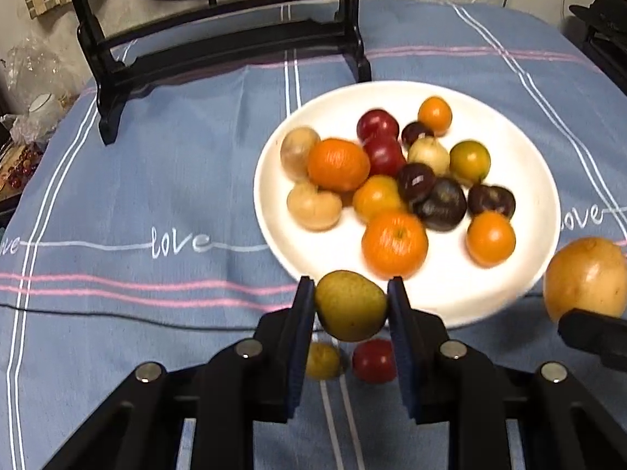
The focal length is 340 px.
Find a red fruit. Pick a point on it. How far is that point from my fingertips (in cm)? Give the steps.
Where the fingertips would meet: pixel (348, 287), depth ≈ 13.1 cm
Red fruit: pixel (375, 122), depth ≈ 29.4 cm
Forward = object depth - fingertip depth = 29.4 - 13.1 = 16.3 cm
Right of the fingertips ≈ 2.4 cm
Down from the fingertips ≈ -10.3 cm
Straight-line distance = sqrt(forward^2 + right^2 + down^2) = sqrt(16.3^2 + 2.4^2 + (-10.3)^2) = 19.4 cm
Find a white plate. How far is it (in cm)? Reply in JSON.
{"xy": [463, 293], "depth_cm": 22.9}
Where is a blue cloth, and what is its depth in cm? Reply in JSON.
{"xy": [143, 226], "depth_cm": 26.6}
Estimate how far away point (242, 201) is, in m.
0.287
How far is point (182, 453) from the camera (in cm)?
14.3
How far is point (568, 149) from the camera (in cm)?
32.1
